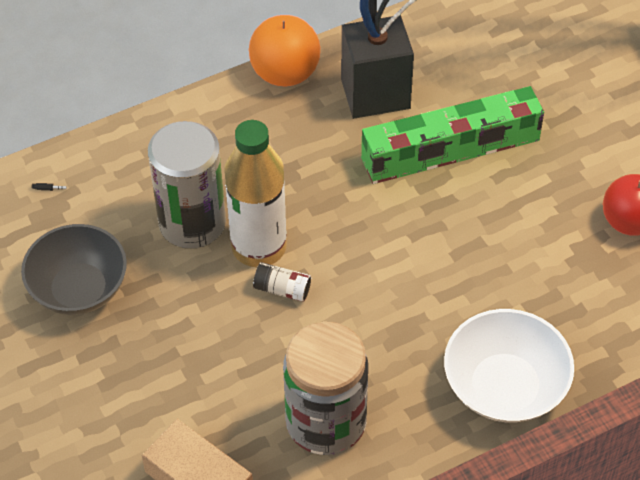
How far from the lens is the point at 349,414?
4.504 ft

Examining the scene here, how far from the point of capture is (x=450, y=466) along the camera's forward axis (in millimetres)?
1420

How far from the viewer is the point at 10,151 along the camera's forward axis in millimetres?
2477

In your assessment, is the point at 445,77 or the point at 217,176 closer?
the point at 217,176

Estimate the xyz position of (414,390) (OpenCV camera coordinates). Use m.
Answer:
(0.086, 0.138, 1.465)

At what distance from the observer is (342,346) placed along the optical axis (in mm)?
1354

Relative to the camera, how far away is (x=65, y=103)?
2.532 m

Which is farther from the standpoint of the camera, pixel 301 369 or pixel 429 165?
pixel 429 165

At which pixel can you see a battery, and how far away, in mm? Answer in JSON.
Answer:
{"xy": [282, 282], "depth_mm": 1505}

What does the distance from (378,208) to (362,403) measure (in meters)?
0.266

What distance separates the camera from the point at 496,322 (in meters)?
1.474

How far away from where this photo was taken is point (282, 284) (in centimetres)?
150.5

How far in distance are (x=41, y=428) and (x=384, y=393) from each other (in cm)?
31.2

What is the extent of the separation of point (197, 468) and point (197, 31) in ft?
4.436

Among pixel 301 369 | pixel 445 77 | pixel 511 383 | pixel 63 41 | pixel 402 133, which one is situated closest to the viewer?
pixel 301 369

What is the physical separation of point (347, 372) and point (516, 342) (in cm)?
21.2

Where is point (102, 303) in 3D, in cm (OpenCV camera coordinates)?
(-20.1, 5.9, 148.4)

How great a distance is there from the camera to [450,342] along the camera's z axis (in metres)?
1.449

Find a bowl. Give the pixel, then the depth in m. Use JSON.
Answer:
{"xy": [509, 365], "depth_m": 1.475}
